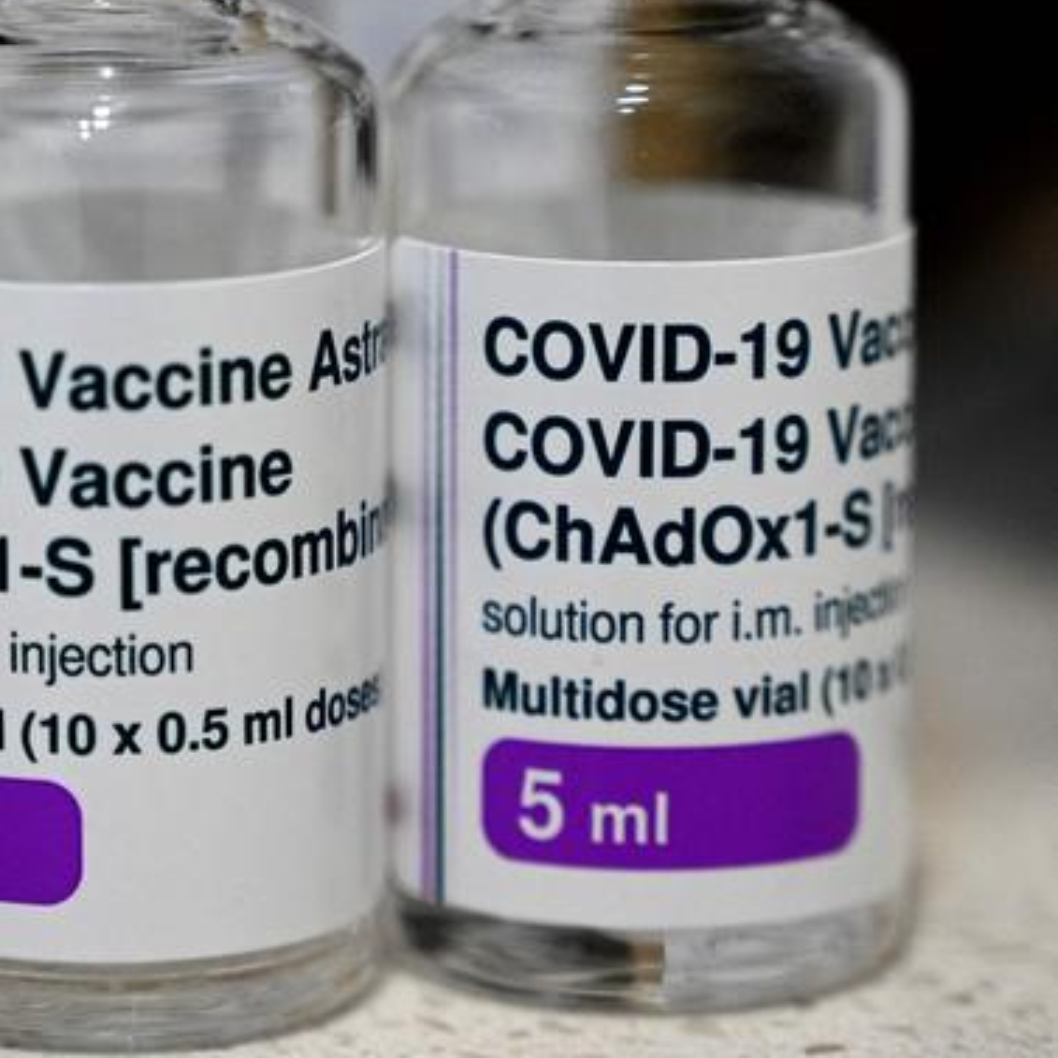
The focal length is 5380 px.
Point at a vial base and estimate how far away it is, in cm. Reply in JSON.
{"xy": [649, 955], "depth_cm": 22.2}
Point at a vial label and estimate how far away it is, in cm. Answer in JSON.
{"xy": [116, 610], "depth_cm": 21.3}
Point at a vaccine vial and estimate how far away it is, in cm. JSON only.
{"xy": [110, 433], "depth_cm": 21.1}
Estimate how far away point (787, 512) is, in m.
0.22
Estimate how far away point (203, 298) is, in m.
0.21
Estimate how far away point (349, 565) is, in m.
0.22
